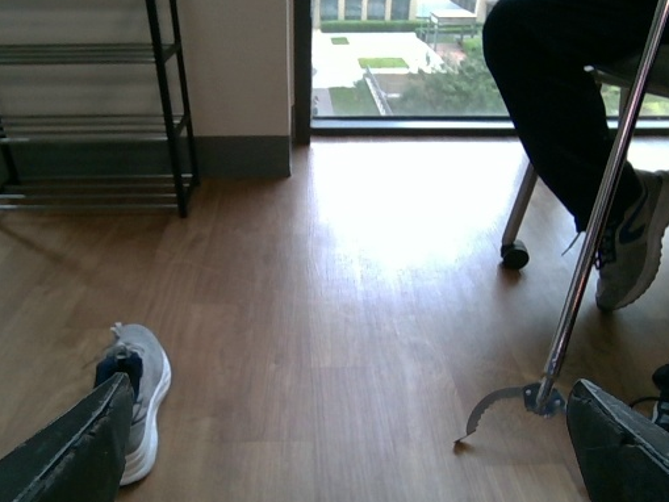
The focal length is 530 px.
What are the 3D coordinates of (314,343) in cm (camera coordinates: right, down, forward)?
(-3.4, 15.8, 88.4)

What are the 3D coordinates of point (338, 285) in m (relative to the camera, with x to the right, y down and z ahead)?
(0.007, 0.069, 1.033)

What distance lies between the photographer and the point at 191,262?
42.69 inches

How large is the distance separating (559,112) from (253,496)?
28.58 inches

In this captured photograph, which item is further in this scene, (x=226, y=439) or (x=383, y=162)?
(x=383, y=162)

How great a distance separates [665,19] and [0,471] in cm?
75.4

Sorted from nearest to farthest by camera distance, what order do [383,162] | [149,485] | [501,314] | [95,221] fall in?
[149,485]
[501,314]
[95,221]
[383,162]

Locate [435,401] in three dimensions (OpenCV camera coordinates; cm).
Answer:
(15.1, 22.7, 78.5)

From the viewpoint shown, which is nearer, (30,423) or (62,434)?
(62,434)

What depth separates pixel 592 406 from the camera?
93 millimetres

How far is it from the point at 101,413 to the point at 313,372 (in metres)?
0.761

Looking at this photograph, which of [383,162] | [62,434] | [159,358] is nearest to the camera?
[62,434]

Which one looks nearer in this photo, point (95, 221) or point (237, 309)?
point (237, 309)

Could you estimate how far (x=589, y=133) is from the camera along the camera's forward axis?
852mm

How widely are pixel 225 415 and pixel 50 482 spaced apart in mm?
714

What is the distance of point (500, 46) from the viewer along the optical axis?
0.848 m

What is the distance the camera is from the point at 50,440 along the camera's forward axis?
7.4cm

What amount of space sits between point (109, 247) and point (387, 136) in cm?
100.7

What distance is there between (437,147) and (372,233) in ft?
2.040

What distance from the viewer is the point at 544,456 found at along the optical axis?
2.337 feet

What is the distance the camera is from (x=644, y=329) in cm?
97.3

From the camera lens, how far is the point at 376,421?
747 mm

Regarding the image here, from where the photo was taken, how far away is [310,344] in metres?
0.880
